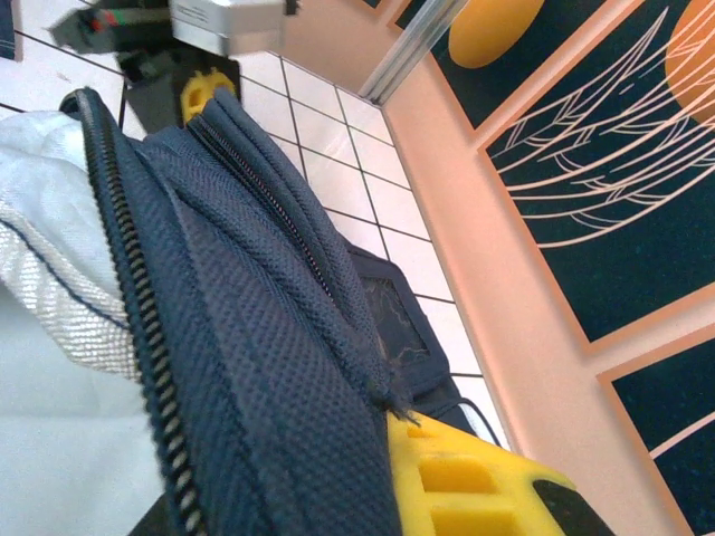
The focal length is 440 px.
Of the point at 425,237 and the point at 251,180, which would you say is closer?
the point at 251,180

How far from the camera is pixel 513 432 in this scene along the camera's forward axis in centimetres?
50.5

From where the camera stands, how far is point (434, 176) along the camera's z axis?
0.696m

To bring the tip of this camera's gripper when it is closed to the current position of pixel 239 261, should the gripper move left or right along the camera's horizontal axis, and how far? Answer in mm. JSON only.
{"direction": "left", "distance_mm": 21}

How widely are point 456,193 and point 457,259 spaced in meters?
0.102

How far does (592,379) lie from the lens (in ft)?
1.502

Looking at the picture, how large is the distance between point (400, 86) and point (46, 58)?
571 mm

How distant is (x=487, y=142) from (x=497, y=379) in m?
0.328

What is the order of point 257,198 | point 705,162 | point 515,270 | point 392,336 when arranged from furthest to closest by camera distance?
point 515,270 > point 705,162 > point 392,336 > point 257,198

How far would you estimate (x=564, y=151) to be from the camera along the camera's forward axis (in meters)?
0.531

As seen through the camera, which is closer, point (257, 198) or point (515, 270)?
point (257, 198)

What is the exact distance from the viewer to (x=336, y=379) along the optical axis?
2.60 inches

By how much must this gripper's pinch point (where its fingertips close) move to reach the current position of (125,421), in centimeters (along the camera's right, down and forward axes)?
(-13.4, 5.0, 15.6)

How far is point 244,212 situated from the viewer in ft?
0.263

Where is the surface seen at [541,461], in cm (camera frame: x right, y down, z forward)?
(20.3, 20.8, 48.2)

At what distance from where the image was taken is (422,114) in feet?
2.439

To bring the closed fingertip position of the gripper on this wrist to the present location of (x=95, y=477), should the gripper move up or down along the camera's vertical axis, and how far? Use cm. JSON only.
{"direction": "down", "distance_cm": 7.3}

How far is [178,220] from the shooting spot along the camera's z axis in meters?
0.068

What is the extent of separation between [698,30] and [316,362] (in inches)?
22.72

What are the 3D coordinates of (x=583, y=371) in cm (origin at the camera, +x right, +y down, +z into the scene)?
(24.2, 10.5, 46.7)

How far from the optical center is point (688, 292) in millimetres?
408

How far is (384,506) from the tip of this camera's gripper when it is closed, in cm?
3.8

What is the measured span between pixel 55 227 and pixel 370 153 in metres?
0.612

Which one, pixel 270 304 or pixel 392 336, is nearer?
pixel 270 304

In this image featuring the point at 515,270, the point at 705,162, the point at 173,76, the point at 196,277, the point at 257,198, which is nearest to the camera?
the point at 196,277

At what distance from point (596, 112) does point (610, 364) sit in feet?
0.948

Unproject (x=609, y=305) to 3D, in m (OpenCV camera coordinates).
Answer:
(0.265, 0.034, 0.459)
